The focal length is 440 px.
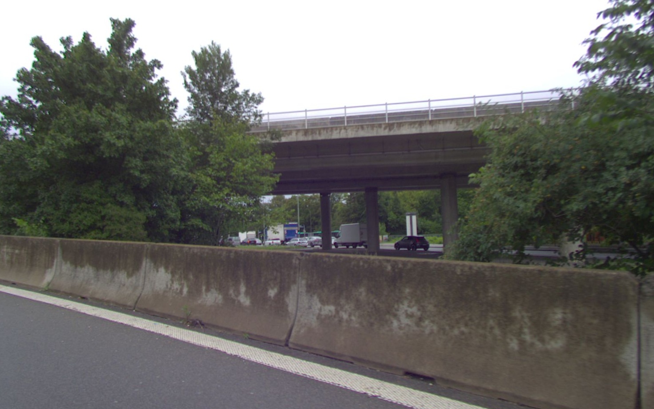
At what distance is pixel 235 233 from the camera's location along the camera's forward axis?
51.3 feet

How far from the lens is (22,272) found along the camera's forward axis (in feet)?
29.0

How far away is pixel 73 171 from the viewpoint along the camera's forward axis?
12917 mm

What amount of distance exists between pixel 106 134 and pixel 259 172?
21.5ft

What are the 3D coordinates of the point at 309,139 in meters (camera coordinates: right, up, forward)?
(-1.05, 3.65, 25.74)

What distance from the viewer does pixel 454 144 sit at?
90.3 ft

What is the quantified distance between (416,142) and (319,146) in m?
5.71

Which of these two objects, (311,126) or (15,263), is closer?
(15,263)

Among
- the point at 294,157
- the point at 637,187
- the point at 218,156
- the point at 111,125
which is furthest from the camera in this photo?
the point at 294,157

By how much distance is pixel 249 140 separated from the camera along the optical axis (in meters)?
16.3

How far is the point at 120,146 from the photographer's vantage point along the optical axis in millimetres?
10471

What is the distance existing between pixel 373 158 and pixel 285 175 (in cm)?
675

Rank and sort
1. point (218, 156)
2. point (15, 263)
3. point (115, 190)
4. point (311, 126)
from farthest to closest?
1. point (311, 126)
2. point (218, 156)
3. point (115, 190)
4. point (15, 263)

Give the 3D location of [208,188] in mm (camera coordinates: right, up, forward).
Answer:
(-4098, 549, 15060)

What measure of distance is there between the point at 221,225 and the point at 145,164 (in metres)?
4.54

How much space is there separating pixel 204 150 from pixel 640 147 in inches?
580

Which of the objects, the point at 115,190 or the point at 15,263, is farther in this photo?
the point at 115,190

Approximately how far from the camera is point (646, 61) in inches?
166

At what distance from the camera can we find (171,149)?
12.6m

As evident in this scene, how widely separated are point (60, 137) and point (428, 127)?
61.1 ft

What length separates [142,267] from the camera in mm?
6569

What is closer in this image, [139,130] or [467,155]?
[139,130]

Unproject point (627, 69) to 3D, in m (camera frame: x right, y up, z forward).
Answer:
(2.71, 1.19, 4.32)
